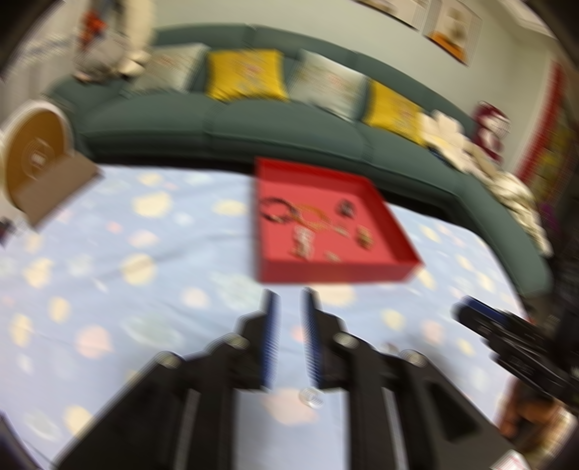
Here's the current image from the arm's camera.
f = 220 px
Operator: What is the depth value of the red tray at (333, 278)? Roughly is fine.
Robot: The distance from the camera to the red tray at (333, 278) is 0.28 metres.
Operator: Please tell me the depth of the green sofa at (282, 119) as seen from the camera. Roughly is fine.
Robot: The distance from the camera to the green sofa at (282, 119) is 0.86 metres.
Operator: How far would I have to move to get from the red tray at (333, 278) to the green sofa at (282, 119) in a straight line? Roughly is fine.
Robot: As the crow flies, the red tray at (333, 278) to the green sofa at (282, 119) is 0.82 metres.
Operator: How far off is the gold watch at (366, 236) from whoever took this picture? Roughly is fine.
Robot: In this image, the depth of the gold watch at (366, 236) is roughly 0.37 metres.
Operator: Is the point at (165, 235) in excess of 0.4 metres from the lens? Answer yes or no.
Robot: No
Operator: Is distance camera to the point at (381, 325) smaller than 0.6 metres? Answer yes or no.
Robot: Yes
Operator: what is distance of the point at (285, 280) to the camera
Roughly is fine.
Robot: The camera depth at the point at (285, 280) is 0.27 metres.
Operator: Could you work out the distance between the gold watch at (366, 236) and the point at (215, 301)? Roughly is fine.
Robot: The gold watch at (366, 236) and the point at (215, 301) are 0.26 metres apart.
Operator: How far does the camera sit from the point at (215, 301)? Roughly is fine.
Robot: The point at (215, 301) lies at roughly 0.24 metres from the camera.
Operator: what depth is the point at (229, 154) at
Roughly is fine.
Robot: The camera sees the point at (229, 154) at a depth of 0.88 metres.
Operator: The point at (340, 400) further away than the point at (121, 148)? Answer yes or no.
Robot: No
